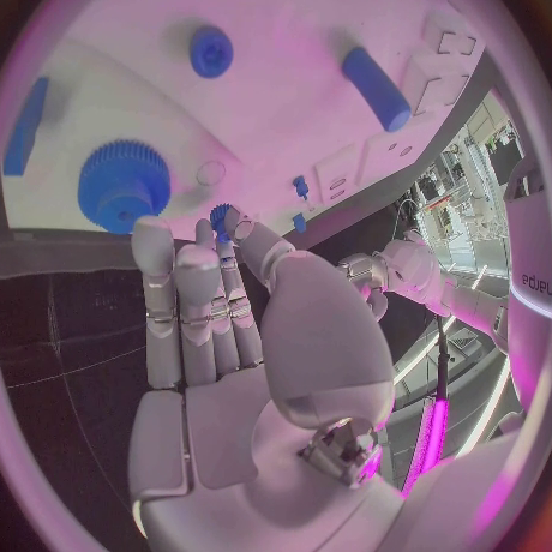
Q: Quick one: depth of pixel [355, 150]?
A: I'd estimate 5.9in.
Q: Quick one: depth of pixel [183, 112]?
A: I'd estimate 2.3in.
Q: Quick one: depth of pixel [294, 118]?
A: I'd estimate 3.4in.
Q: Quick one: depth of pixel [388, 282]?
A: I'd estimate 11.3in.
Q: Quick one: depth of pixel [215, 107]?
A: I'd estimate 2.3in.
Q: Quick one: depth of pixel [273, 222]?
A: I'd estimate 10.4in.
